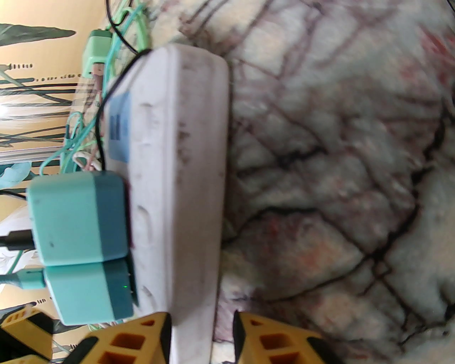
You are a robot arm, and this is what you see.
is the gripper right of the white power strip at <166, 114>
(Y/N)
Y
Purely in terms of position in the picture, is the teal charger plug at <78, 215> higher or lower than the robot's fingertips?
higher
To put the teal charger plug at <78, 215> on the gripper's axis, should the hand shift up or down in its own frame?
up
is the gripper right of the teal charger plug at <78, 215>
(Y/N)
Y
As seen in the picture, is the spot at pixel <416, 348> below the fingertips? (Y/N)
Y
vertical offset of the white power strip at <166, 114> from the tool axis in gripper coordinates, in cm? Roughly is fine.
7 up
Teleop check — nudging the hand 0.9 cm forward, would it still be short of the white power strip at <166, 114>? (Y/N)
Y
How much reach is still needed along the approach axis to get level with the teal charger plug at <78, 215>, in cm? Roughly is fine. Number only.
2
